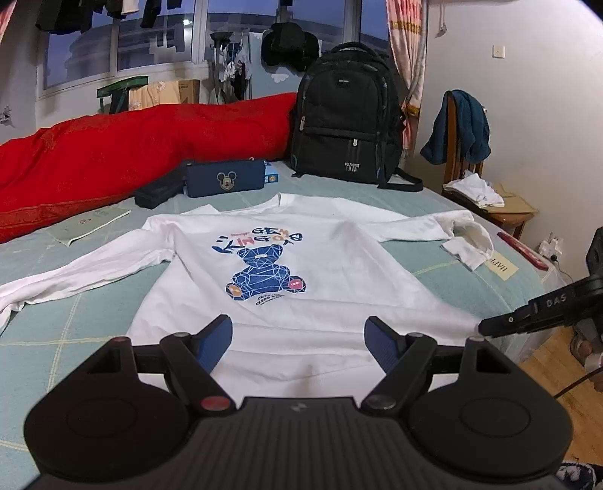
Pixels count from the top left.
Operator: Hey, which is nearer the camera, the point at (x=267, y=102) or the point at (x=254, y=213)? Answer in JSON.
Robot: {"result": "point at (x=254, y=213)"}
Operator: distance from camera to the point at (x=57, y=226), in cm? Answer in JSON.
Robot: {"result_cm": 49.5}
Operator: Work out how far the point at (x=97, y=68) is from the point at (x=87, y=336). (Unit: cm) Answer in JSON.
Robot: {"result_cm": 260.2}
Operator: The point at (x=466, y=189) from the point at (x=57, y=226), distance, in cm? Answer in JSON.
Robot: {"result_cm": 152.5}
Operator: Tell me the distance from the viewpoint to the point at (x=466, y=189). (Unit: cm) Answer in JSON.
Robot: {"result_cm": 112.2}
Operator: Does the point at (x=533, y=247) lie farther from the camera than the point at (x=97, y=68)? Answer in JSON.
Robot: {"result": false}
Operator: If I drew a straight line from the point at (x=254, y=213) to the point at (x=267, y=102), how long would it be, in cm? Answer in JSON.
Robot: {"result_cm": 63.2}
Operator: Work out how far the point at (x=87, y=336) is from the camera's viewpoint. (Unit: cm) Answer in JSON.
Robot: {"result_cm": 25.3}
